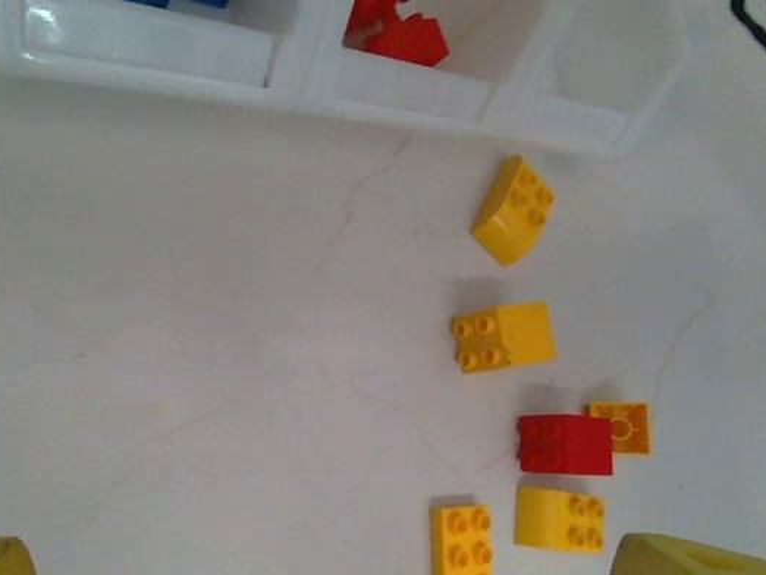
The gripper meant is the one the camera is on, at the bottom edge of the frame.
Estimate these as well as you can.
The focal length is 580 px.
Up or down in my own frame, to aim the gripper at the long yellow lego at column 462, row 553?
down
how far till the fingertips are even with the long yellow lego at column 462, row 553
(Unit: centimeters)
14.1
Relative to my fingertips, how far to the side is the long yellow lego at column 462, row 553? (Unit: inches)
2.8 right
